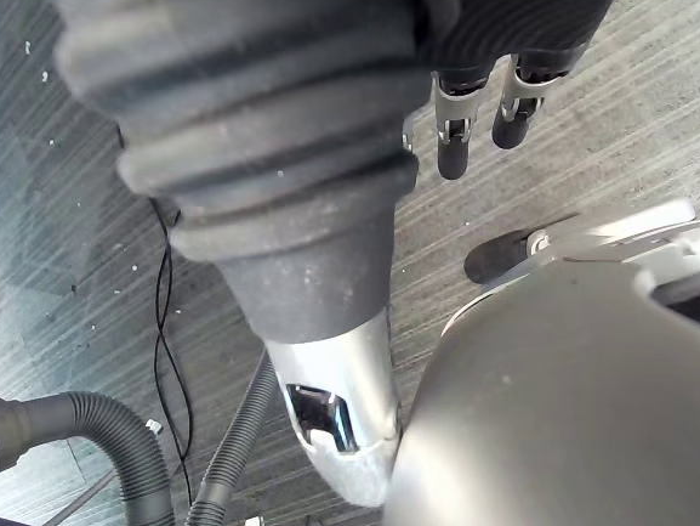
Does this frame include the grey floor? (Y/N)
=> Y.
